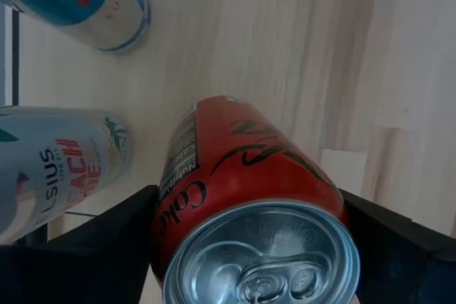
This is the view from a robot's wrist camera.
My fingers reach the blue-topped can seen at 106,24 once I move 2.9 inches left, 2.8 inches up and 2.5 inches forward.
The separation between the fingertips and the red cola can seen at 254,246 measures 1.4 inches.
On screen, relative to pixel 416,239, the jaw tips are higher.
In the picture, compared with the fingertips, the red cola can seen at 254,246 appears lower.
